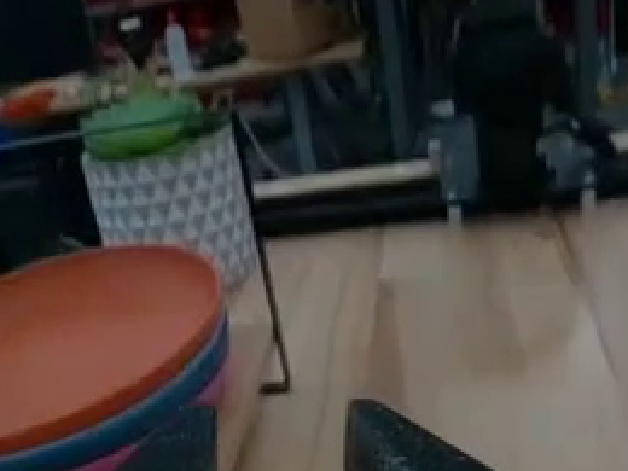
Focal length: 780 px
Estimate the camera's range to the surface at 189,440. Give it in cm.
~8.8 cm
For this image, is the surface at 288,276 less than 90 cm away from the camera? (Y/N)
Y
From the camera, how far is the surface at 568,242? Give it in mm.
~612 mm
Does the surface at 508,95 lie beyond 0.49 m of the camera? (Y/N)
Y
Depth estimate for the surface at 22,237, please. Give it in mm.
~2639 mm
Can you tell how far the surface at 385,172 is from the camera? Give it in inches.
~31.8 in
